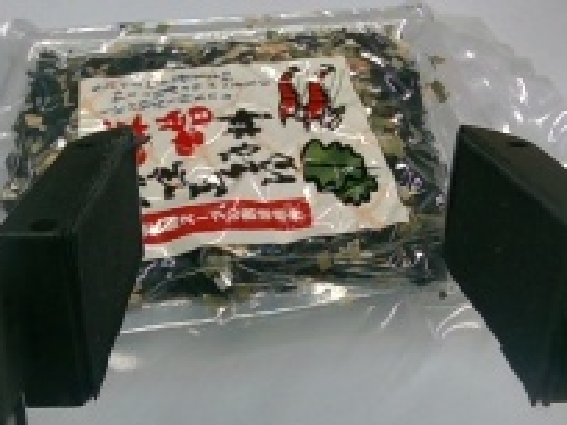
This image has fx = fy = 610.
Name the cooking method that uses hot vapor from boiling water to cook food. Steaming
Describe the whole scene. A clear plastic packet full of dark and pale dried flakes lies on a plain light surface. Its white label has red and black Japanese writing and a picture of green leaves. Two black gripper fingers stand on either side of it.
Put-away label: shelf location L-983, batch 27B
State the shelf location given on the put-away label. L-983
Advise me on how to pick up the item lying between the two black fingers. Grip it gently by its sides so the thin plastic doesn't tear and the dry contents aren't crushed.
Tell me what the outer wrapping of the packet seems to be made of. Clear, shiny plastic film
Pixel column 145, row 265 nearer to the lens than the packet at pixel column 226, row 129? Write 1 for yes and 0 for no. 1
